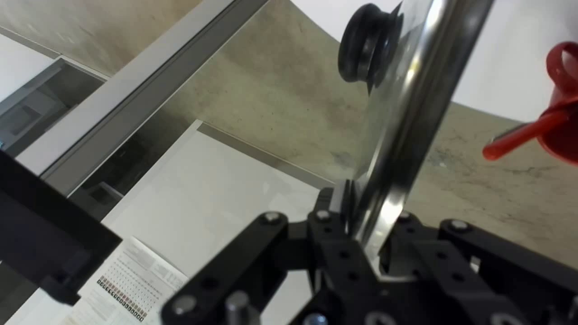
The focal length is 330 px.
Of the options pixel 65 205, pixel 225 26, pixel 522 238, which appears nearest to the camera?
pixel 65 205

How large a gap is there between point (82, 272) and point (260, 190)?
2.284 meters

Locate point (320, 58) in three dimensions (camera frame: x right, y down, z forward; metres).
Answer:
(0.163, -0.542, 1.718)

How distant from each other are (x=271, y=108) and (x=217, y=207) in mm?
888

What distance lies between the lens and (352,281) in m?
0.087

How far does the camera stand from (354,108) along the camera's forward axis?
6.081ft

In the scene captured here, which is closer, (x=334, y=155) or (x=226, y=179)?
(x=334, y=155)

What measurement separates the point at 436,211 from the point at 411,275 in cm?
225.7

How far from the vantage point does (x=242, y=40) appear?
6.357ft

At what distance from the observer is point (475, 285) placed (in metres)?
0.086

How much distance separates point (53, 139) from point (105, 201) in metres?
2.838

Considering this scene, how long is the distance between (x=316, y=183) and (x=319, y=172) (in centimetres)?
10.0

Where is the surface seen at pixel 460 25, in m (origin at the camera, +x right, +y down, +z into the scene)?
(0.043, -0.035, 0.084)

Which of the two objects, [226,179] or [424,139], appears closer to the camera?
[424,139]

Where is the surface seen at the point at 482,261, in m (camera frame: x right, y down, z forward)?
(0.064, 0.033, 0.110)

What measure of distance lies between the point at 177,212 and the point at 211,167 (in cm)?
45.7

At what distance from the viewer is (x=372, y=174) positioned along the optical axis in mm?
115

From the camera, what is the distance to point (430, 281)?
3.60 inches

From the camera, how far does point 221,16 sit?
2.278 feet

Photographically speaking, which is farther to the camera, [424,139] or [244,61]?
[244,61]

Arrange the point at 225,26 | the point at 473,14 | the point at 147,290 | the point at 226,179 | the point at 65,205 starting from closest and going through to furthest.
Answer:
the point at 473,14
the point at 65,205
the point at 225,26
the point at 147,290
the point at 226,179

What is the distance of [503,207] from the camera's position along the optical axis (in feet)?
5.766

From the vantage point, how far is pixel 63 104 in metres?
3.476
